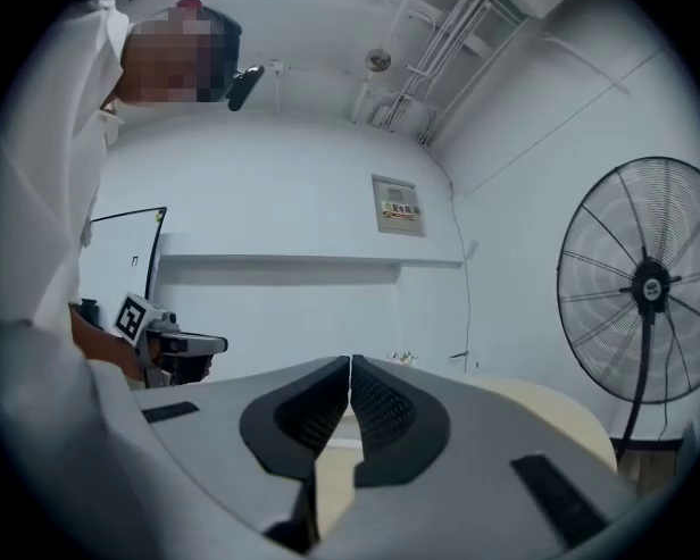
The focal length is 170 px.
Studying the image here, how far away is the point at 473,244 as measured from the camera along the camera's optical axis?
4.314 feet

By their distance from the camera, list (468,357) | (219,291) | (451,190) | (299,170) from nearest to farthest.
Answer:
(219,291) < (299,170) < (468,357) < (451,190)

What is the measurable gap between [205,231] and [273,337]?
2.617 ft

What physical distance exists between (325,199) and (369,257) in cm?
51.5

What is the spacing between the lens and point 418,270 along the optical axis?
4.147ft

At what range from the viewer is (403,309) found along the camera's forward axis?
1212mm

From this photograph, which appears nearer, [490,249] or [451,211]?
[490,249]

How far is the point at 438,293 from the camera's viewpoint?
1.272 metres

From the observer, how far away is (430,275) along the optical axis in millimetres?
1283

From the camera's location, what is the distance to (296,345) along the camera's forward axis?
1.026 m

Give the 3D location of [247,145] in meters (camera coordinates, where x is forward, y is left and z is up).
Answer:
(1.044, 0.849, 1.082)

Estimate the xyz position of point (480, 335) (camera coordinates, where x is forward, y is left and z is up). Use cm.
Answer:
(123.9, -112.8, -49.7)

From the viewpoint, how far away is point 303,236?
1.024 metres

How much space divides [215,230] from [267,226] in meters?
0.339

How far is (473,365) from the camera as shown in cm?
124.2

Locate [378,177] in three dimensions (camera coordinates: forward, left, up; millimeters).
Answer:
(1316, -247, 880)

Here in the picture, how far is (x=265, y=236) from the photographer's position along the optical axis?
37.70 inches

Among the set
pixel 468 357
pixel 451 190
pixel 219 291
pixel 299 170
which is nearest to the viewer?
pixel 219 291

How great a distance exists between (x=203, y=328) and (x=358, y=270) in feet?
3.647

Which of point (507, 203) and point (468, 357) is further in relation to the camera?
point (468, 357)

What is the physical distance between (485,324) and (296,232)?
163.9 cm

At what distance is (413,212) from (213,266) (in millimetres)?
1572

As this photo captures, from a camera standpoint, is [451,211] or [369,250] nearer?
[369,250]
